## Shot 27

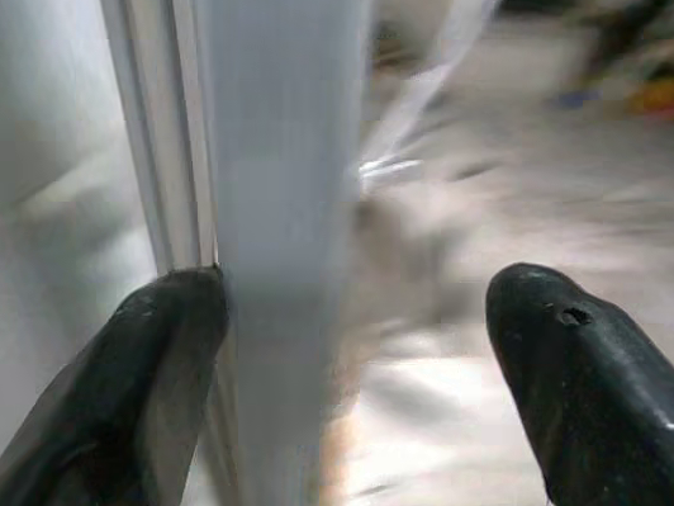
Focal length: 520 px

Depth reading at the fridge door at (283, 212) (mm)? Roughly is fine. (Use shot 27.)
92
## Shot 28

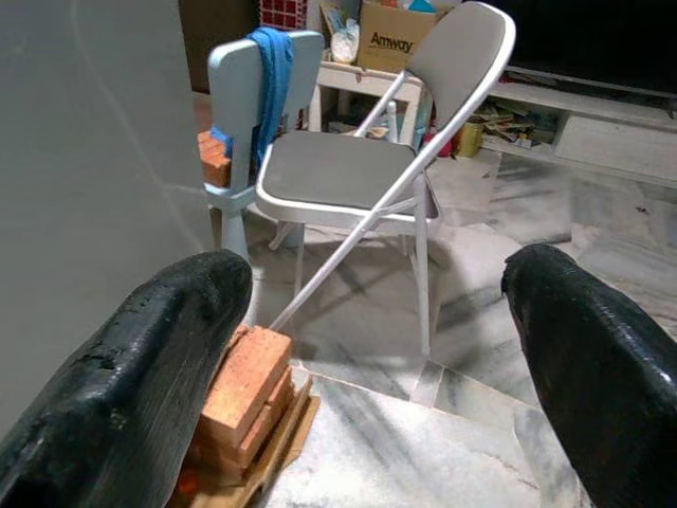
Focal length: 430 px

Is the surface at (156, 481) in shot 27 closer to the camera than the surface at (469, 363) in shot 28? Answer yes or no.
Yes
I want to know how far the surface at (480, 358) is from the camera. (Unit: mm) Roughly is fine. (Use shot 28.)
1030
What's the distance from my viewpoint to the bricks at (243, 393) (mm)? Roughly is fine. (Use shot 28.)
702
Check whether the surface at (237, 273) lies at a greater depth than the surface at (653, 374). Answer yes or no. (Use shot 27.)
Yes
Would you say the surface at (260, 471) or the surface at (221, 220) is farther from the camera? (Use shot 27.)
surface at (260, 471)
